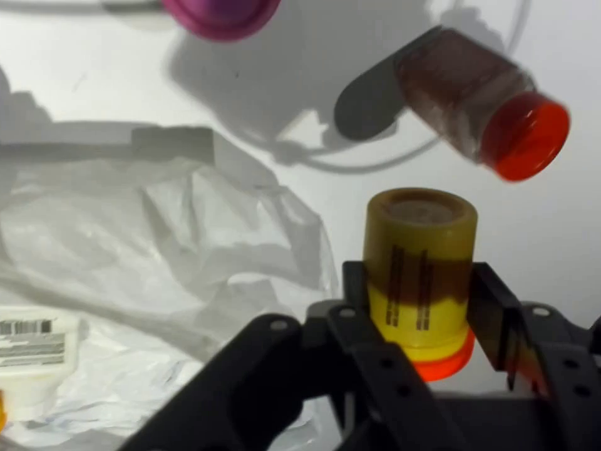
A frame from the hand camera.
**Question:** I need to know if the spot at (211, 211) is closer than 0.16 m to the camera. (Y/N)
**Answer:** N

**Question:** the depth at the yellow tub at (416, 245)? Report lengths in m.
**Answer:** 0.138 m

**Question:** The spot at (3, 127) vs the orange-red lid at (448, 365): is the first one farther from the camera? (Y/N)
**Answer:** Y

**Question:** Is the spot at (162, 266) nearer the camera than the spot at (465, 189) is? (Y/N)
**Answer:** Y

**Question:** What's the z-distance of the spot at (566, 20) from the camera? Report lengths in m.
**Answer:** 0.321 m

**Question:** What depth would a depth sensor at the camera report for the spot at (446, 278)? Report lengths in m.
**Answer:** 0.141 m

